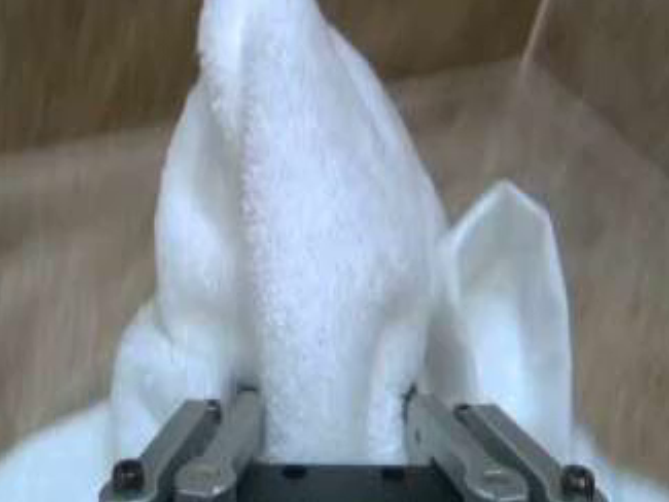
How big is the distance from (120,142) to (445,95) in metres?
0.233

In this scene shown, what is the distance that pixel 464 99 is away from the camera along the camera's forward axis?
46.4 cm

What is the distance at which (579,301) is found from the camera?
0.364m

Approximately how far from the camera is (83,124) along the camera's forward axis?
0.295 m

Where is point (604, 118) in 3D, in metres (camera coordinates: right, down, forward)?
(0.183, -0.068, 0.463)

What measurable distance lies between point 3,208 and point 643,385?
30.2 centimetres

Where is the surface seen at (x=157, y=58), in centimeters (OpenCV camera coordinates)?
(-8.2, -6.7, 30.3)

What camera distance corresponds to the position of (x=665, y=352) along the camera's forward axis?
0.361 m

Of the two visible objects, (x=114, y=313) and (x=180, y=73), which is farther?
(x=180, y=73)

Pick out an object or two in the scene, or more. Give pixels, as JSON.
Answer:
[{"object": "peak", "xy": [297, 202]}]

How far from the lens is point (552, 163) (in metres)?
0.448

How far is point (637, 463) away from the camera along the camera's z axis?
306mm

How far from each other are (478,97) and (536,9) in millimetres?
68

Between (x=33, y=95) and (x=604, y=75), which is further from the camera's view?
(x=604, y=75)

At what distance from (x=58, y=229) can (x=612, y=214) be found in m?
0.327

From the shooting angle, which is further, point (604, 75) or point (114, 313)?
point (604, 75)

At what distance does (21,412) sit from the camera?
0.225m

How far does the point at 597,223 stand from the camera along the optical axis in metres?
0.420
